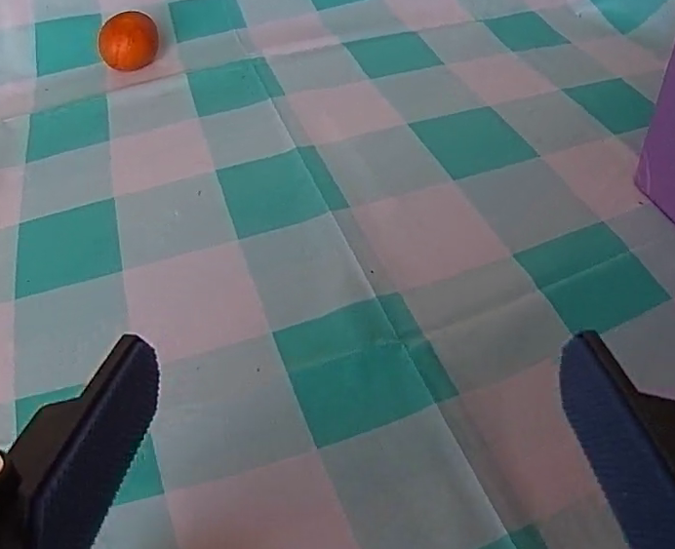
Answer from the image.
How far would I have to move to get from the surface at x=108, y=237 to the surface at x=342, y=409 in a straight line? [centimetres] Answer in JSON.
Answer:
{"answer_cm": 14.7}
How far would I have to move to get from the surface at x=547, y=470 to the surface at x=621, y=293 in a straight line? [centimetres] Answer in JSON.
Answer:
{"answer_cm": 9.4}
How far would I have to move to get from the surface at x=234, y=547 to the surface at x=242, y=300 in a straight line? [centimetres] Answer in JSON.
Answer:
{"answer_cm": 10.7}
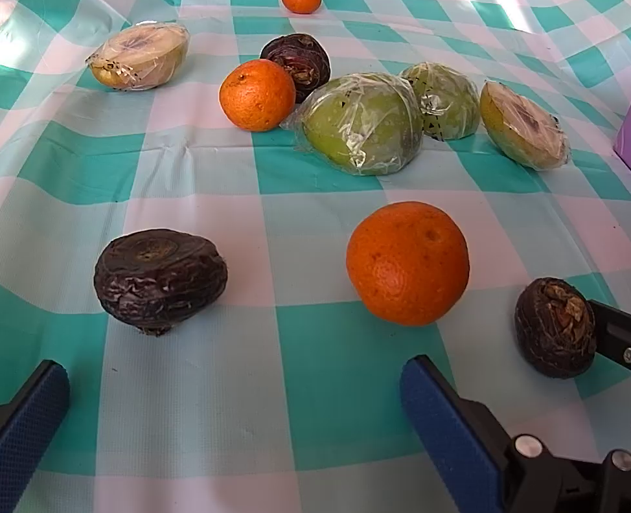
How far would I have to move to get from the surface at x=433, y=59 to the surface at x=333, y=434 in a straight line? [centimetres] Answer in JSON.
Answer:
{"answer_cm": 33.3}
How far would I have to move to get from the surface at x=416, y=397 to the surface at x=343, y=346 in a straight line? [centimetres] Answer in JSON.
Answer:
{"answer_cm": 3.1}
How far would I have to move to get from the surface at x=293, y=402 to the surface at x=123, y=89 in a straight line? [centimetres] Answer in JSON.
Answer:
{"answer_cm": 20.8}
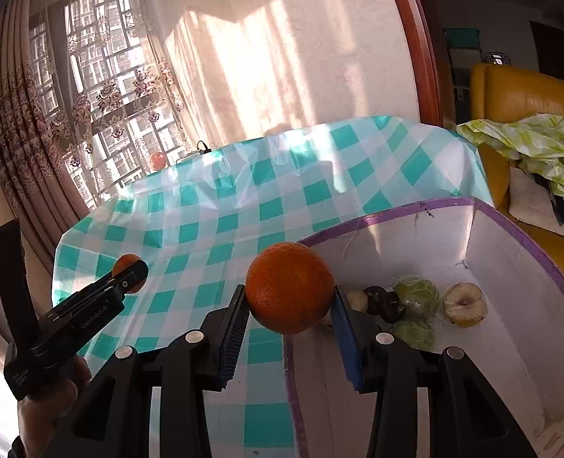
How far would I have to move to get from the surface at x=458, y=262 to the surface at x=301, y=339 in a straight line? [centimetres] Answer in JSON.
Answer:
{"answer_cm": 26.0}
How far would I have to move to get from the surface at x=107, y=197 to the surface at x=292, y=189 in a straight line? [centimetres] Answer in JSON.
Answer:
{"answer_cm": 117.1}
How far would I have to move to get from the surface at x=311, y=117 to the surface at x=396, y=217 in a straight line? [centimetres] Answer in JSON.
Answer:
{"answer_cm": 79.7}
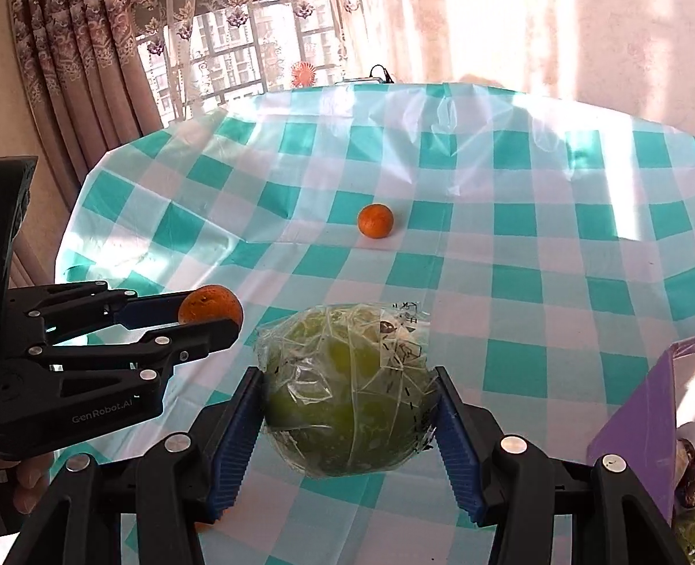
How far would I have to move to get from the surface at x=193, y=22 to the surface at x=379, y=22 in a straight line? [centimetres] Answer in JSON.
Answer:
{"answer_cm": 59.1}
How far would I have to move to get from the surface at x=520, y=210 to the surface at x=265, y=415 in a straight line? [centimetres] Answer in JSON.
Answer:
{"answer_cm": 42.4}
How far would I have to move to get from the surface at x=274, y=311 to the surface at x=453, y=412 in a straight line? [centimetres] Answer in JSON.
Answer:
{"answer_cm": 29.8}
